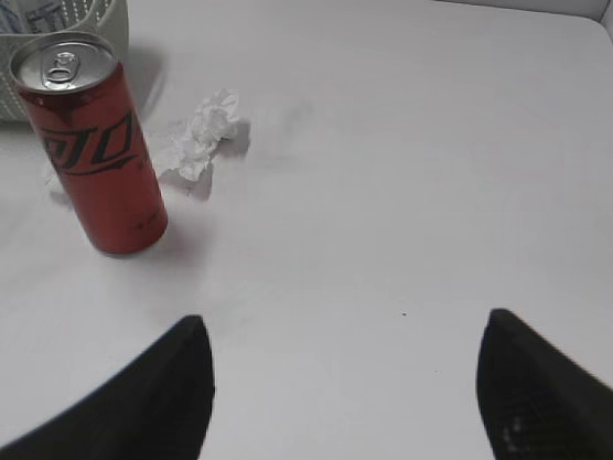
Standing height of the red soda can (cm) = 14
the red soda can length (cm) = 14
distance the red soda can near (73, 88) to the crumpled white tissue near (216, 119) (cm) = 16
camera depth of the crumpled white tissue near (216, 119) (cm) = 43
